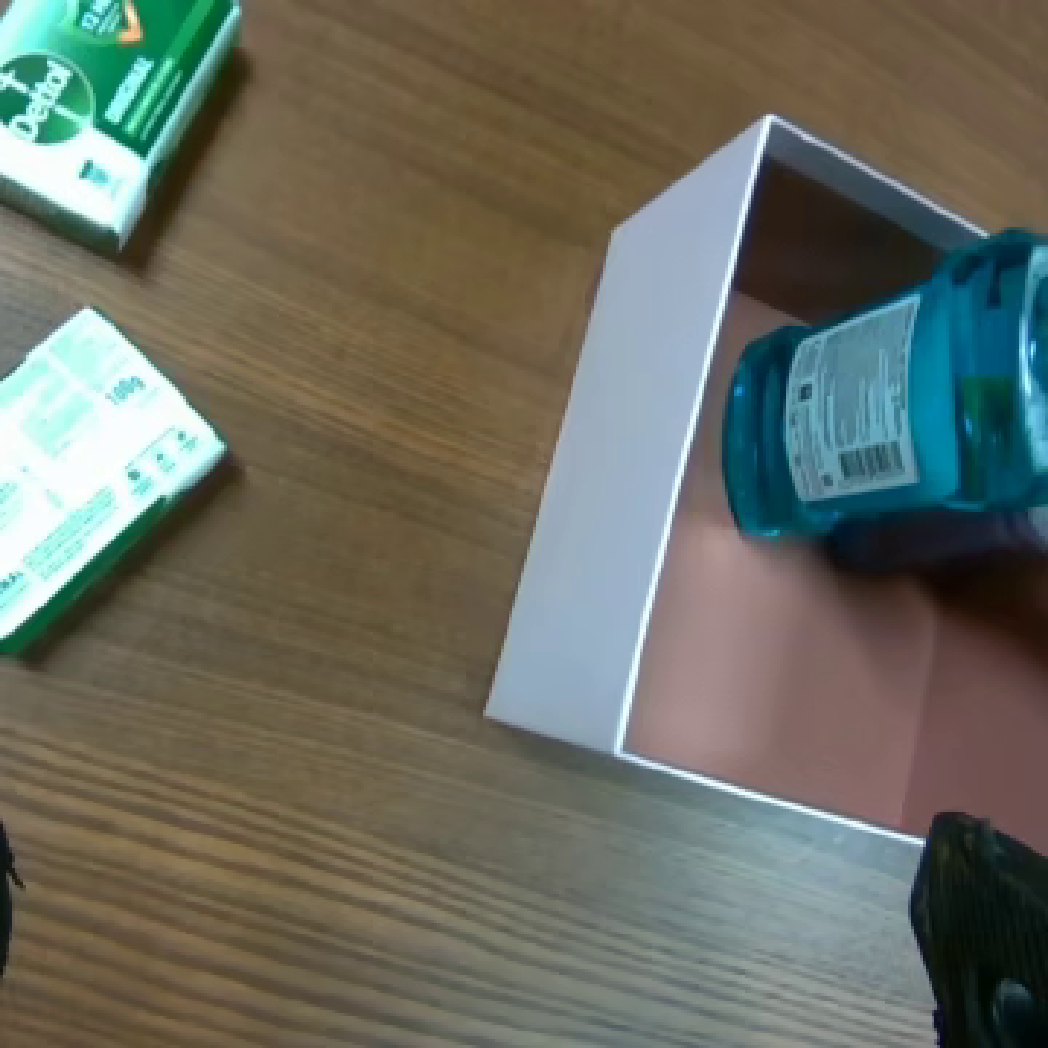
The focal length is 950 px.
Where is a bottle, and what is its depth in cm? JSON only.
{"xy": [921, 406], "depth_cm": 27.0}
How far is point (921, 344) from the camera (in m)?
0.27
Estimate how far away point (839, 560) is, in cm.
38.0
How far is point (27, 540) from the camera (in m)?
0.26
